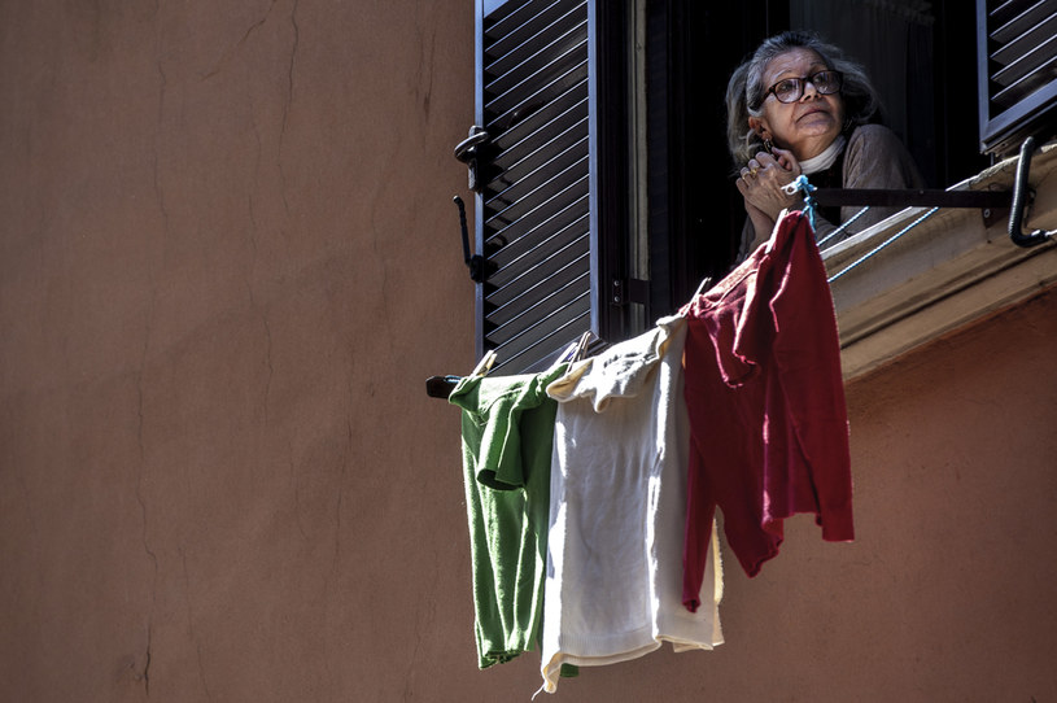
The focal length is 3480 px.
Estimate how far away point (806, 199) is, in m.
5.894
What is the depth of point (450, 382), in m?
7.266
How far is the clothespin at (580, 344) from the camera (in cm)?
683.7
